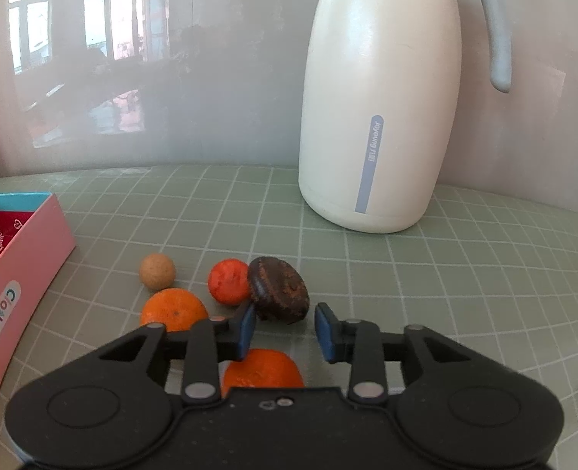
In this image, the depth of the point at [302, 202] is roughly 27 centimetres.
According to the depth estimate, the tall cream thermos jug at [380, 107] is 17 centimetres from the camera.
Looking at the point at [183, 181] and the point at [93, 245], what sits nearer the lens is the point at [93, 245].
